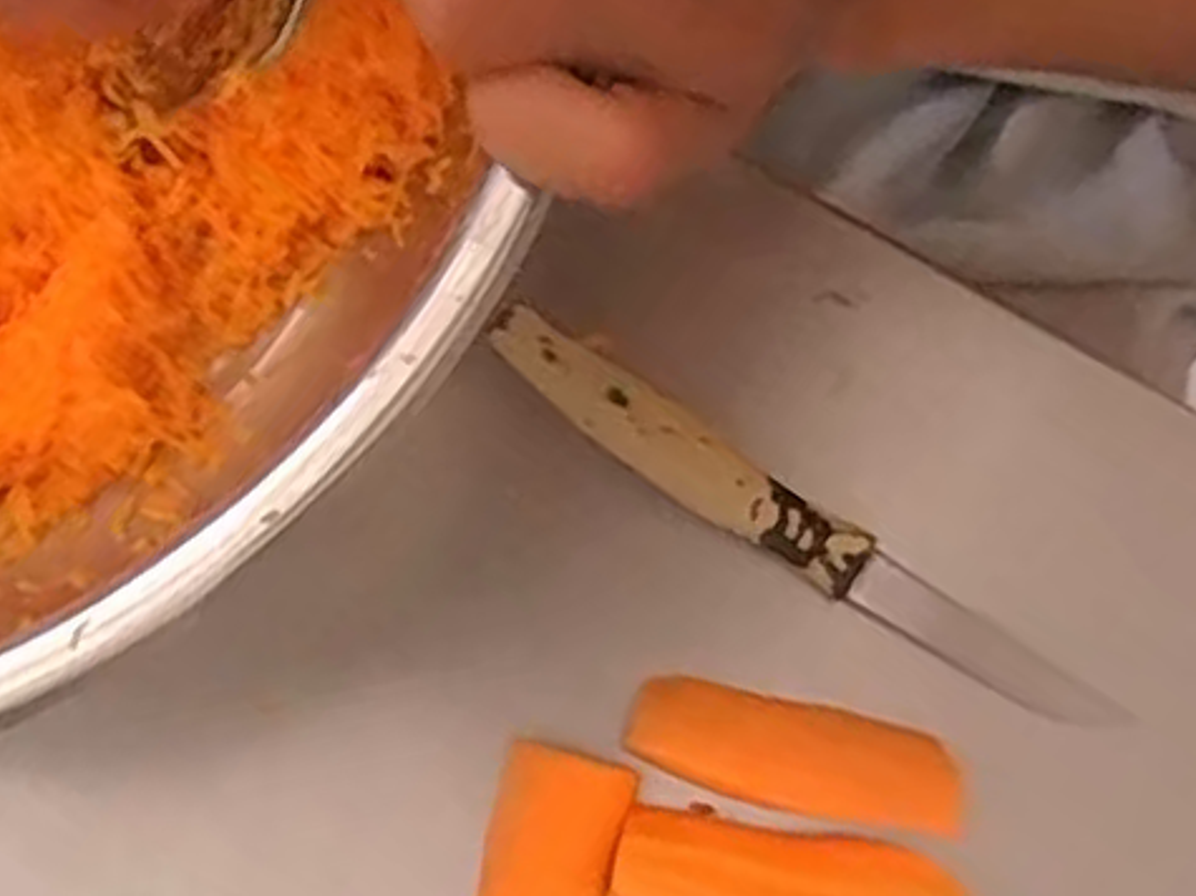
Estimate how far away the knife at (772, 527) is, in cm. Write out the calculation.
Opposite edges: (494, 314), (1095, 727)
Real size across the view ≈ 16.1 cm
Size in the image = √((1095 - 494)² + (727 - 314)²) = 729 px
Focal length ≈ 1420 px
Depth = focal length · real size / size in the image = 1420 · 16.1 / 729 = 31.4 cm
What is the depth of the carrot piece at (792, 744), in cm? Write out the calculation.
Opposite edges: (626, 723), (963, 791)
Real size across the view ≈ 7.2 cm
Size in the image = √((963 - 626)² + (791 - 723)²) = 344 px
Depth = focal length · real size / size in the image = 1420 · 7.2 / 344 = 29.7 cm
